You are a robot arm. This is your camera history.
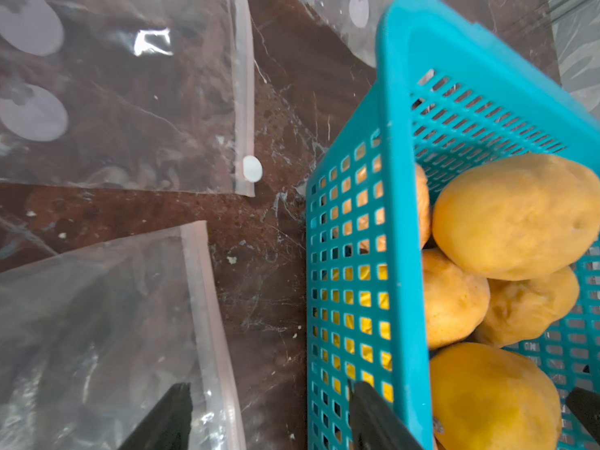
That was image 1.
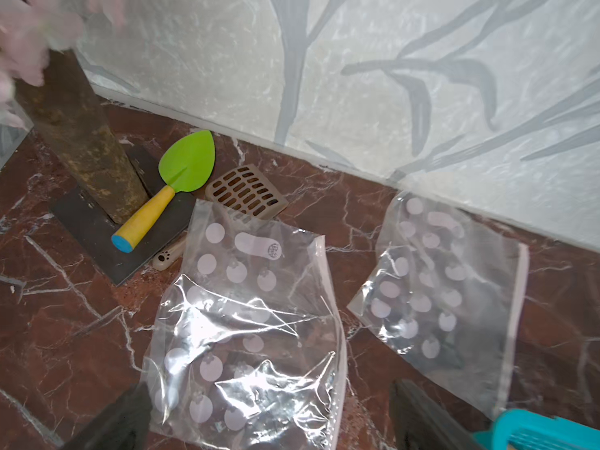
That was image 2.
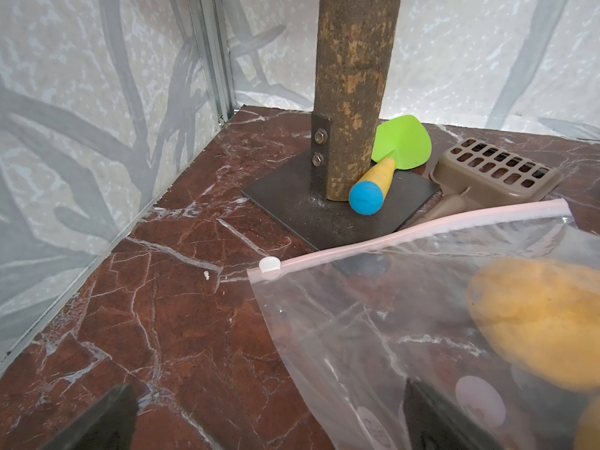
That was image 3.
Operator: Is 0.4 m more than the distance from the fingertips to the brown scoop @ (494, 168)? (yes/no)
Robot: Yes.
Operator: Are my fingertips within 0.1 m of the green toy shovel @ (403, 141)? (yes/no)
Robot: No.
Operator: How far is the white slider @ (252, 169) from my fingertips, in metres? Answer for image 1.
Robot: 0.123
